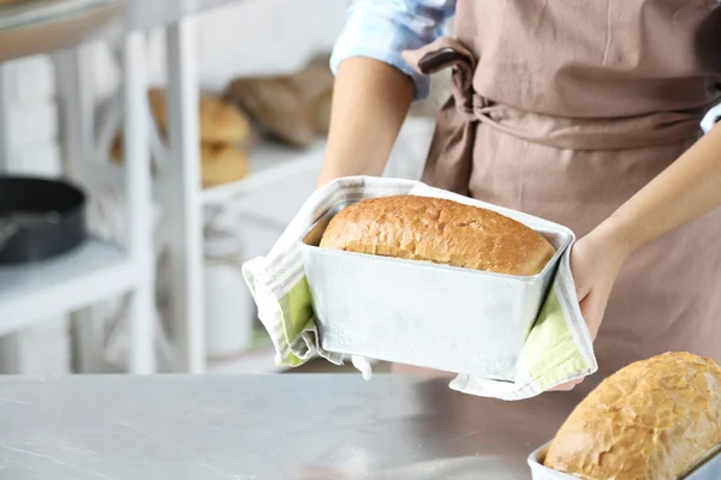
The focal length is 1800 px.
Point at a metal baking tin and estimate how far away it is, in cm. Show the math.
Position in the image: (427, 306)
Endpoints: (311, 294), (535, 316)
Size in pixels = sqrt((535 - 311)**2 + (316 - 294)**2) = 225 px
True size ~ 21.0 cm
Depth = focal length * true size / size in pixels = 1800 * 21.0 / 225 = 168.0 cm
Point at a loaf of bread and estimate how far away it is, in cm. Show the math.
Position in the image: (439, 234)
Endpoints: (331, 222), (552, 249)
Size in pixels = sqrt((552 - 331)**2 + (249 - 222)**2) = 223 px
True size ~ 21.2 cm
Depth = focal length * true size / size in pixels = 1800 * 21.2 / 223 = 171.1 cm
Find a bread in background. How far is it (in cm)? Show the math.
Position in the image: (289, 103)
Endpoints: (228, 97), (329, 103)
Size in pixels = sqrt((329 - 228)**2 + (103 - 97)**2) = 101 px
True size ~ 21.1 cm
Depth = focal length * true size / size in pixels = 1800 * 21.1 / 101 = 376.0 cm
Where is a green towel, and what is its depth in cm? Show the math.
Position in the image: (301, 333)
Endpoints: (245, 263), (594, 357)
Size in pixels = sqrt((594 - 245)**2 + (357 - 263)**2) = 361 px
True size ~ 34.8 cm
Depth = focal length * true size / size in pixels = 1800 * 34.8 / 361 = 173.5 cm
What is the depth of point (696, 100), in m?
2.128
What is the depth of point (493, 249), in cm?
168.0
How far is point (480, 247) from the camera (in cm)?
168.3
